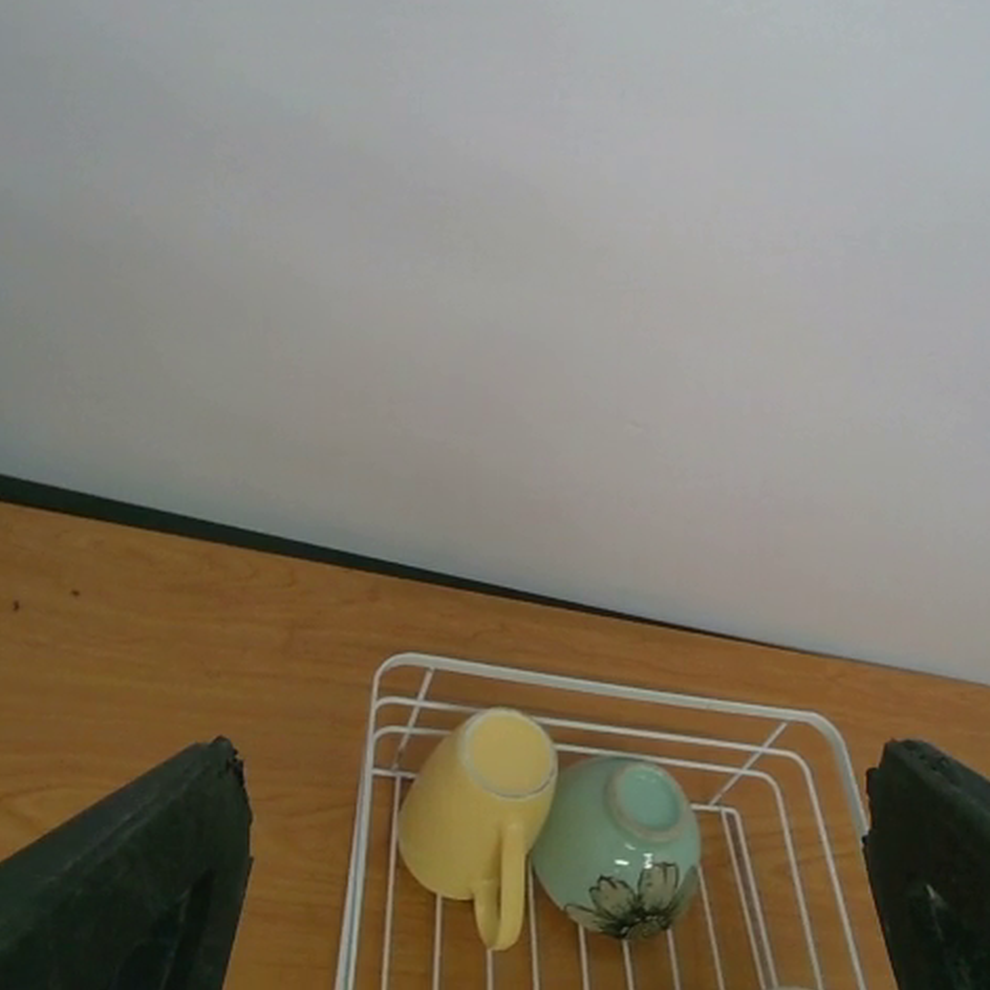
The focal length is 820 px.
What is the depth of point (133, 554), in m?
0.571
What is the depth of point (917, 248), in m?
0.452
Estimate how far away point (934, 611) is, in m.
0.707
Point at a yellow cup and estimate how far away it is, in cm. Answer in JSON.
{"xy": [477, 804], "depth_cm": 43.5}
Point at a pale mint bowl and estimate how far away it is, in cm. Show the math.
Pixel: (617, 848)
Opposite edges: (592, 930), (651, 765)
Size in pixels = √((651 - 592)² + (930 - 765)²) = 175 px
True size ≈ 10.5 cm
Distance = focal length × true size / size in pixels = 820 × 10.5 / 175 = 49.2 cm
